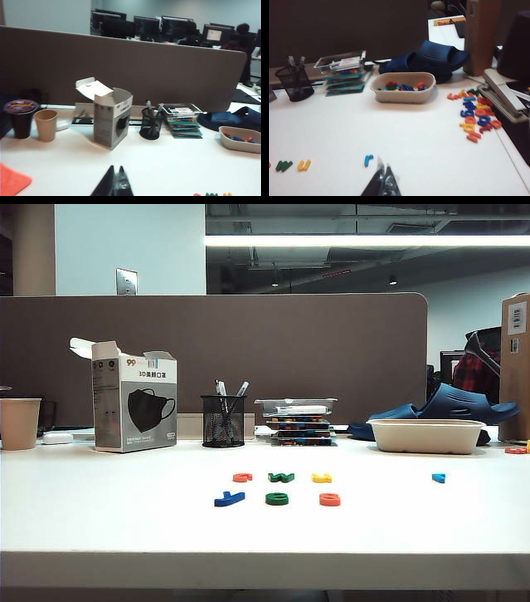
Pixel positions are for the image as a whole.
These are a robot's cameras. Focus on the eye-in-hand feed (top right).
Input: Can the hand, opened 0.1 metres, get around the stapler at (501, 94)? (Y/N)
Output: Y.
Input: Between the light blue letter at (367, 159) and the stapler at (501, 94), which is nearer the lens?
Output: The light blue letter.
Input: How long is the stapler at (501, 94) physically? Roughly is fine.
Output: 0.15 metres.
